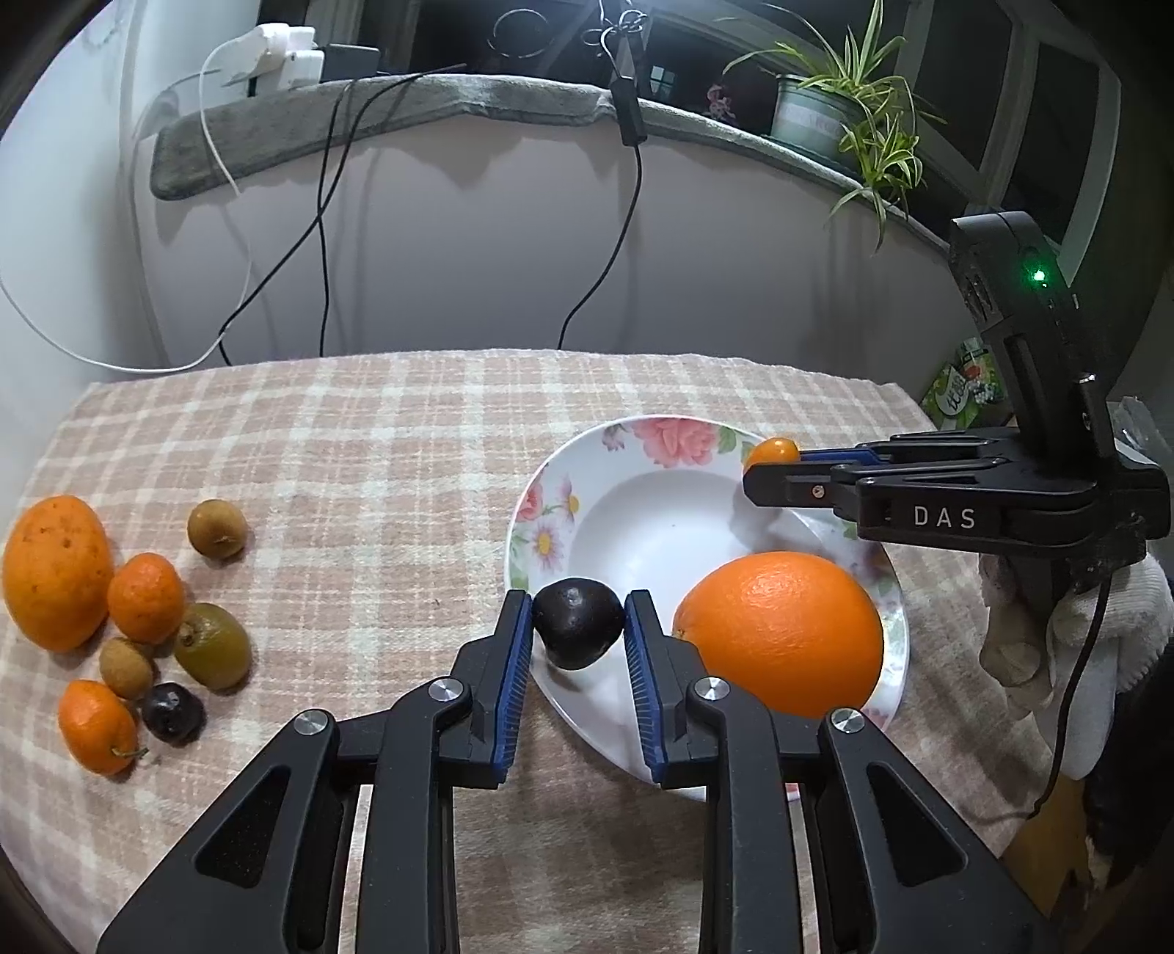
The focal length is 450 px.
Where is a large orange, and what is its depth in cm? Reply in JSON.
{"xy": [789, 627], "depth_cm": 11.4}
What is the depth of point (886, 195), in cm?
38.1
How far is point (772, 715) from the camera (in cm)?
7.4
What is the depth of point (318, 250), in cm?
32.8
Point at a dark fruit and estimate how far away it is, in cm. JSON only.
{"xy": [577, 614], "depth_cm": 11.4}
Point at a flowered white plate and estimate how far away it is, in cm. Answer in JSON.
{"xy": [642, 501], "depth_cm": 20.7}
